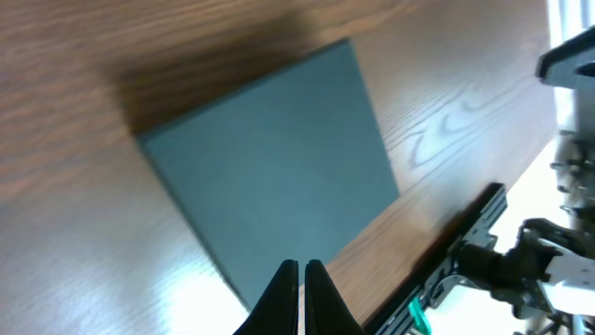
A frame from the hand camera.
[request] dist the spot at pixel (416, 296) to the spot at pixel (508, 165) (millimetres)? Roughly is fine. Leave out the unit.
[reply] 383
[request] does the spot at pixel (239, 52) sit further than 400 mm away from the lens
[reply] no
[request] Camera-to-spot at pixel (271, 31) range (millimetres)? Roughly is fine. Leave out the unit.
[reply] 328
[request] If you measured from the camera, would the spot at pixel (416, 296) or the spot at pixel (31, 202) be closer?
[reply] spot at pixel (31, 202)
[request] the spot at pixel (134, 135) further from lens than the spot at pixel (508, 165)
[reply] no
[request] What's the distance from my viewpoint to the spot at pixel (61, 91) (millimetres)? Roughly is fine. Leave out the unit.
[reply] 236
[request] need distance the spot at pixel (31, 202) to the spot at pixel (239, 52)
[millimetres] Roughly is fine. Leave out the unit.
[reply] 221
[request] how far apart the spot at pixel (271, 31) and the spot at pixel (134, 135)
[millimetres] Roughly is fine. Leave out the unit.
[reply] 178
